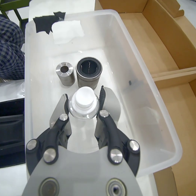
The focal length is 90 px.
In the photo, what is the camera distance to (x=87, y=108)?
99 mm

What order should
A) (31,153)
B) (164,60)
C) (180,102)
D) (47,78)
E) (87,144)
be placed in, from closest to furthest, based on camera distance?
1. (31,153)
2. (87,144)
3. (47,78)
4. (180,102)
5. (164,60)

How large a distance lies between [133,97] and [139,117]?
0.040 metres

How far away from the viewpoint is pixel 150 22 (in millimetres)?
333

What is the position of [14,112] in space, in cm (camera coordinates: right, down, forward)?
(-51.2, 9.3, 47.1)

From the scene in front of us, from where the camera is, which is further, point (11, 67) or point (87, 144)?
point (11, 67)

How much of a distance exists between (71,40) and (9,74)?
1.603ft

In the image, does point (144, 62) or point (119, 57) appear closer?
point (119, 57)

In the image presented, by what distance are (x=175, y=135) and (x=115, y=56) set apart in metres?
0.195

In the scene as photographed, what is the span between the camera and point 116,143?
0.223 ft

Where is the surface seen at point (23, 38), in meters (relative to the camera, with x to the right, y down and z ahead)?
(-0.439, -0.349, 0.436)

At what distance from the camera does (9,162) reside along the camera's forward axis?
0.337 meters

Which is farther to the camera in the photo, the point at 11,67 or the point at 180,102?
the point at 11,67

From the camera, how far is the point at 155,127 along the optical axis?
149 mm

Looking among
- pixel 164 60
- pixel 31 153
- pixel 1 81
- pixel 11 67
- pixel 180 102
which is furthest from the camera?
pixel 1 81

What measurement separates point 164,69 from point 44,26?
341 mm

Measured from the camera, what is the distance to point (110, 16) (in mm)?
190

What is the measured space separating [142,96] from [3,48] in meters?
0.565

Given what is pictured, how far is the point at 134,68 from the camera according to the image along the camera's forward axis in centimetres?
16.9

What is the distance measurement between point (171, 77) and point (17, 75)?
734 millimetres

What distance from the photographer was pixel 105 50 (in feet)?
0.879

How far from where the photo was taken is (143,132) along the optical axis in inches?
7.11

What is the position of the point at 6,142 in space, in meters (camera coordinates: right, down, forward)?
(-0.472, 0.235, 0.384)
